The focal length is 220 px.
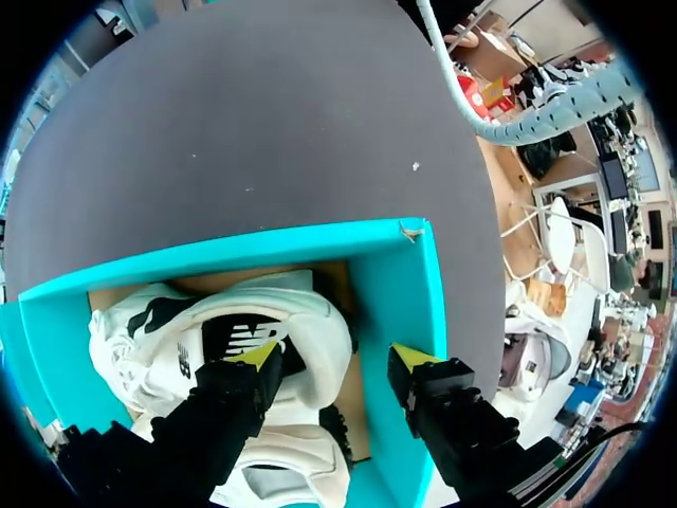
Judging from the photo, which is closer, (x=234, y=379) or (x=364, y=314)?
(x=234, y=379)

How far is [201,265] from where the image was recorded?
74 millimetres

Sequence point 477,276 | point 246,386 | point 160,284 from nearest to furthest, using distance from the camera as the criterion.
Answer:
point 246,386 → point 160,284 → point 477,276

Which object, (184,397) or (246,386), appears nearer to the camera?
(246,386)

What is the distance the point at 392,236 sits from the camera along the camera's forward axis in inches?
3.22

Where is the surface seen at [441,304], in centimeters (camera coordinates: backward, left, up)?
(-8.3, -4.3, -1.8)

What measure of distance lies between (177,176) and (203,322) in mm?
177

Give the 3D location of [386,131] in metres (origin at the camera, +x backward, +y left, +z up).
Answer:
(-0.231, -0.060, 0.152)

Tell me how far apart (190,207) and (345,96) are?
221 mm

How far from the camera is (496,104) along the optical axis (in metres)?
0.86

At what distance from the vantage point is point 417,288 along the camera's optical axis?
0.09 meters

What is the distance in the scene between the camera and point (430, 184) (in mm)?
240

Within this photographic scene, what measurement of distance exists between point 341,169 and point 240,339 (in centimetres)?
18.7

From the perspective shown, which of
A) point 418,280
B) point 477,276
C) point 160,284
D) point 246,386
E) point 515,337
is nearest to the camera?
point 246,386

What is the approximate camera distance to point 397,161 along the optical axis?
233 mm

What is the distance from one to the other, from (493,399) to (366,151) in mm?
451

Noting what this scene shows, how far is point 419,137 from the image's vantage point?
239 mm

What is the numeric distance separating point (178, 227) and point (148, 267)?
0.16 meters

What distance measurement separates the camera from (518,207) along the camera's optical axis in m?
1.22

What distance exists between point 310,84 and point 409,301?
27.4 centimetres

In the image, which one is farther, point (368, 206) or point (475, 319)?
point (475, 319)

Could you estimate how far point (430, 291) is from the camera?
82mm

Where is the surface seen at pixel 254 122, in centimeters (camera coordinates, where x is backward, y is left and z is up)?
(-20.5, 9.2, 15.4)
